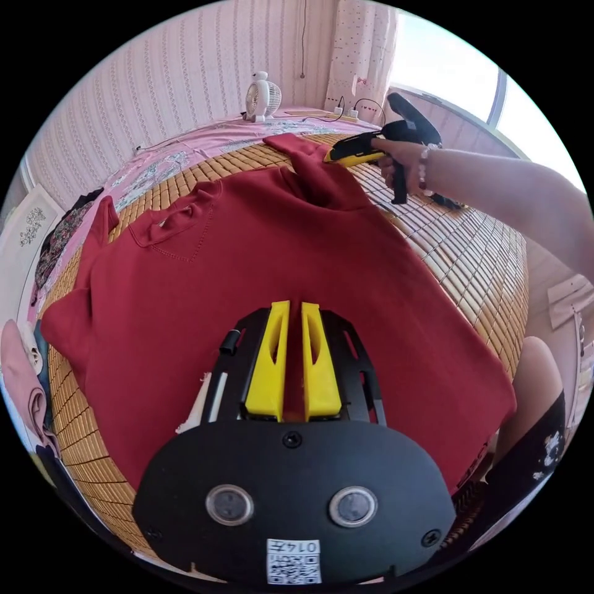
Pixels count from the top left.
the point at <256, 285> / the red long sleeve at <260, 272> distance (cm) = 1.8
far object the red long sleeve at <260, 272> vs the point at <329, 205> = point at <329, 205>
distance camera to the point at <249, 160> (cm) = 36.0
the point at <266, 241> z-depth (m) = 0.217
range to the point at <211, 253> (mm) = 206
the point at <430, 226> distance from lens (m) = 0.266
